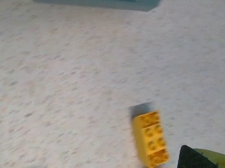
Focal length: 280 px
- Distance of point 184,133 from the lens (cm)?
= 41.1
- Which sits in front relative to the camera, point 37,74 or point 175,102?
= point 37,74
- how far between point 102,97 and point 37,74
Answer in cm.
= 8.5
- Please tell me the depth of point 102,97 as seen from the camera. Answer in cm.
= 34.3
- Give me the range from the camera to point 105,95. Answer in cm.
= 34.5
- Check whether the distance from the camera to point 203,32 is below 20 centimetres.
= No
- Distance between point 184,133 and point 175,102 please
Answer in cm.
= 4.5
